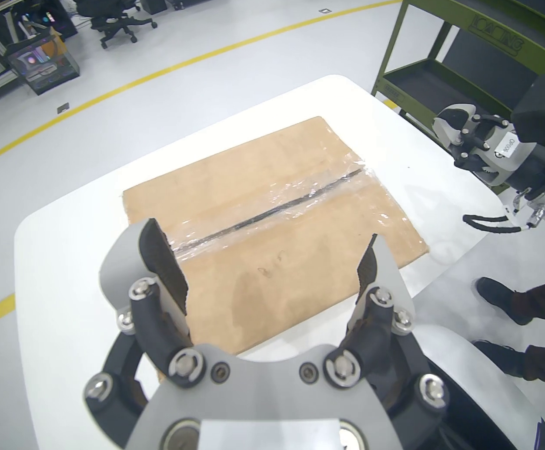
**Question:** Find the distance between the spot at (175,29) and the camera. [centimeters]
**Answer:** 205.9

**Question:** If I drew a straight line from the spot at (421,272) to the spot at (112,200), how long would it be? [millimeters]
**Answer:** 665

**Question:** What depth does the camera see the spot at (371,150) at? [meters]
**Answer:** 0.501

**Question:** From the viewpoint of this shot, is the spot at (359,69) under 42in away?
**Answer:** No.

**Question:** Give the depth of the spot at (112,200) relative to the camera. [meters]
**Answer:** 0.459

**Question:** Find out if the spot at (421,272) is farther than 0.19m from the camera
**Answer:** Yes.

